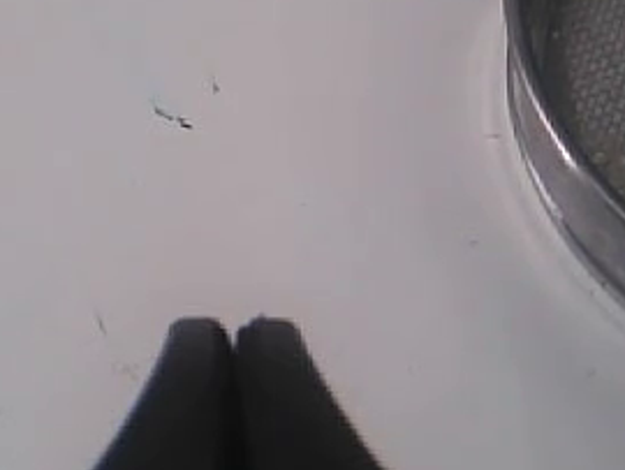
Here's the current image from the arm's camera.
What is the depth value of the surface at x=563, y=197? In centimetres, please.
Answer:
30.1 centimetres
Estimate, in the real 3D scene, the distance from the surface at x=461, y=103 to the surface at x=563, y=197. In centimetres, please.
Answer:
5.4 centimetres
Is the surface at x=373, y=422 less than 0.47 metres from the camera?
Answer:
yes
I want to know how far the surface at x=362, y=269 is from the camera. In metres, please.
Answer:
0.315 metres
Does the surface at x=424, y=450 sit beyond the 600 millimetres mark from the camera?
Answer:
no
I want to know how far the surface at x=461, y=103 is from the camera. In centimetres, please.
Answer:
34.2 centimetres
